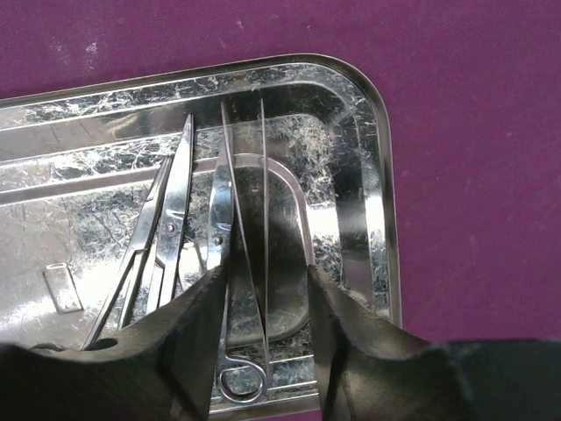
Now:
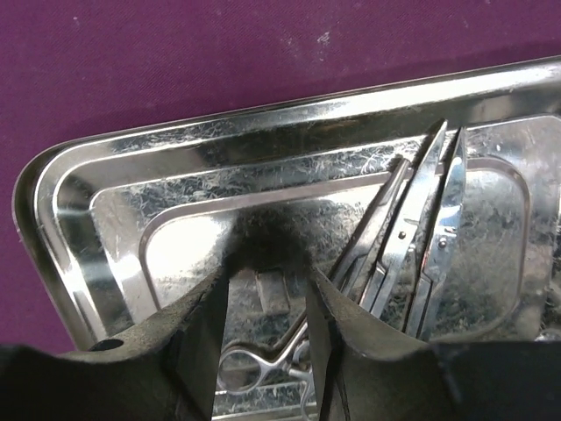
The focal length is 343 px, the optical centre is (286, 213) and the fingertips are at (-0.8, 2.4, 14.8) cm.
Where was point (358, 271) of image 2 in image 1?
[138, 265]
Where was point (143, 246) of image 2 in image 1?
out of view
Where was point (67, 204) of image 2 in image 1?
out of view
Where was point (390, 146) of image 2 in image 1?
[155, 142]
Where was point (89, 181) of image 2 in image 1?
out of view
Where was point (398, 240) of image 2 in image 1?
[170, 234]
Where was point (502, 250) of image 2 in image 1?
[284, 246]
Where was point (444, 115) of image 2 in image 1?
[203, 113]
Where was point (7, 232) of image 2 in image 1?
out of view
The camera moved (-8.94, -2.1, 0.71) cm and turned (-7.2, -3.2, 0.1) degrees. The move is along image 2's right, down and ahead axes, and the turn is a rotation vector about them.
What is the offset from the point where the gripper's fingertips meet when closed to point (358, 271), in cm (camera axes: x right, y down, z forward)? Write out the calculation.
In image 1: (138, 265)
Lens distortion: small
Corrected for the turn = (138, 265) rotated by (7.2, 3.2, -0.1) degrees = (162, 221)
Disparity in x = 162 - 358 = -196 px
Pixels from centre = 162 - 286 = -124 px
Depth = (focal length * move right - pixels from centre * move ahead) / disparity = (343 * (-8.94) - (-124) * 0.71) / (-196) = (-3066.42 - (-88.04)) / (-196) = -2978.38 / (-196) = 15.2 cm
Right of the camera = (x - centre x) * depth / focal length = (358 - 286) * 15.2 / 343 = 3.2 cm
Down from the camera = (y - centre y) * depth / focal length = (271 - 213) * 15.2 / 343 = 2.6 cm
Offset = (right, down, depth) - fingertips = (3.2, 2.6, 15.2) - (-0.8, 2.4, 14.8) = (4.0, 0.2, 0.4) cm
Would the fingertips close on that exact spot? maybe
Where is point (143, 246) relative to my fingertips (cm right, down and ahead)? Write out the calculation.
In image 1: out of view, so can't triangulate
Depth: about 15.0 cm
Right of the camera = (x - centre x) * depth / focal length = (143 - 286) * 15.0 / 343 = -6.3 cm
Down from the camera = (y - centre y) * depth / focal length = (246 - 213) * 15.0 / 343 = 1.4 cm
Offset = (right, down, depth) - fingertips = (-6.3, 1.4, 15.0) - (-0.8, 2.4, 14.8) = (-5.5, -1.0, 0.2) cm
Would the fingertips close on that exact spot? no
